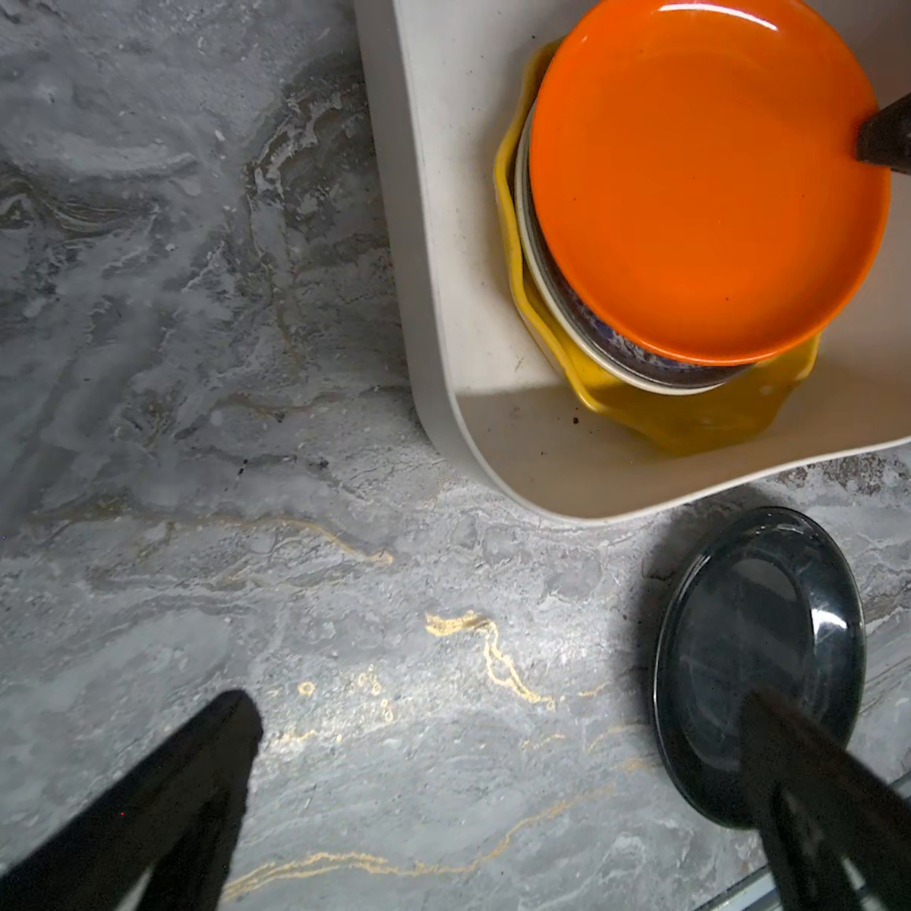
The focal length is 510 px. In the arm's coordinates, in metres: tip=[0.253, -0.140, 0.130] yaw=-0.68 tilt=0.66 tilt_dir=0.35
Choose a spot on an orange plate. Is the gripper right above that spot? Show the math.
Orange plate: at (713, 203)
Going straight down, the gripper lands at: (384, 589)
Error right in the image ≈ 0.136 m
Error up in the image ≈ 0.156 m
Image right, in the arm's axes = (cos(yaw), sin(yaw)) = (cos(-0.68), sin(-0.68)) = (0.778, -0.629)
Image up, in the arm's axes = (-sin(yaw), cos(yaw)) = (0.629, 0.778)
Move = error right * image right + error up * image up = 0.136 * (0.778, -0.629) + 0.156 * (0.629, 0.778) = (0.204, 0.036) m
Target = tip + move = (0.253, -0.140) + (0.204, 0.036) = (0.457, -0.104) m
Distance to move = sqrt(0.204^2 + 0.036^2) = 0.207 m
Lined up (within 0.02 m)? 0.207 >= 0.02, so no
